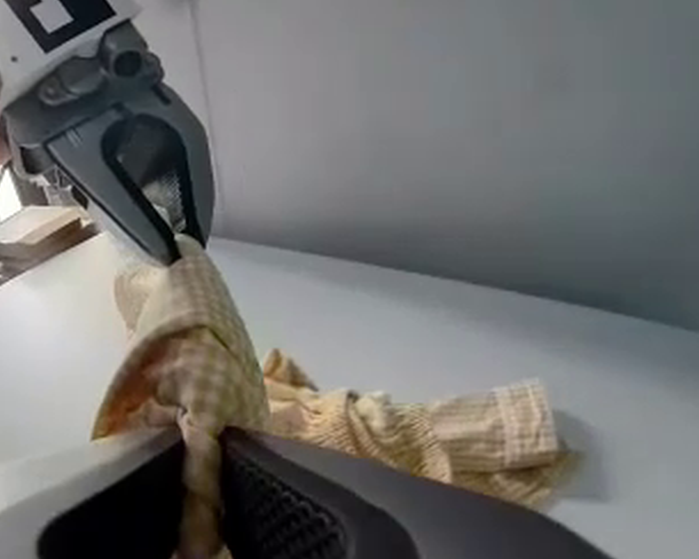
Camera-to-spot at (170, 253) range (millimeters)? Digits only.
162
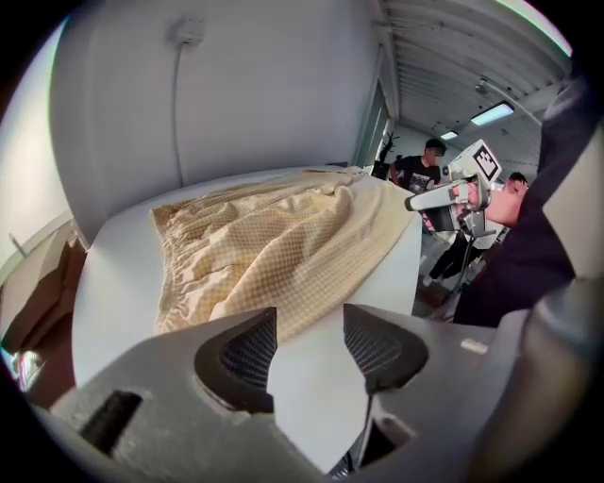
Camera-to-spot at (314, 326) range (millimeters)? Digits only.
129
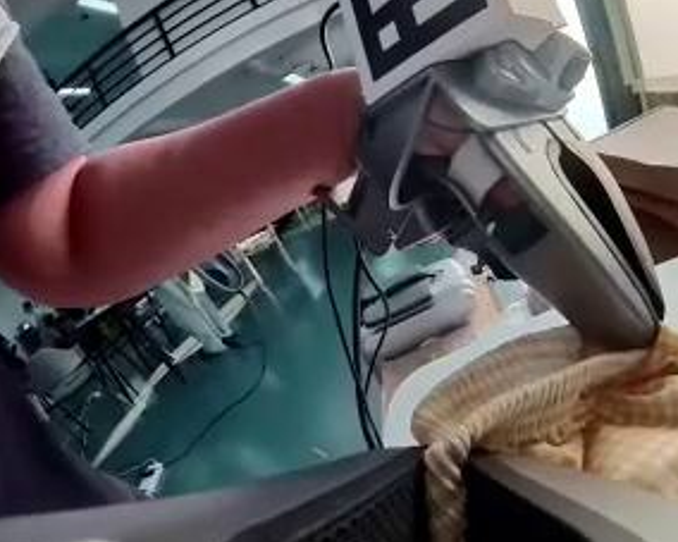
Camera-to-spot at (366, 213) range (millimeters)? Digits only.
185
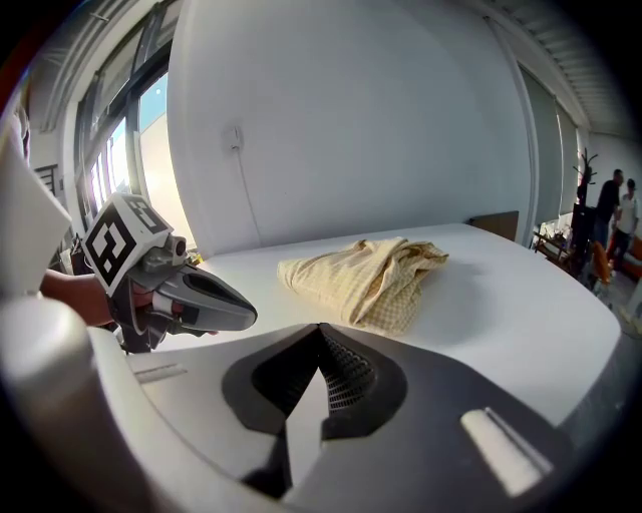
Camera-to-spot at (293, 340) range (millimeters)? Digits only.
83
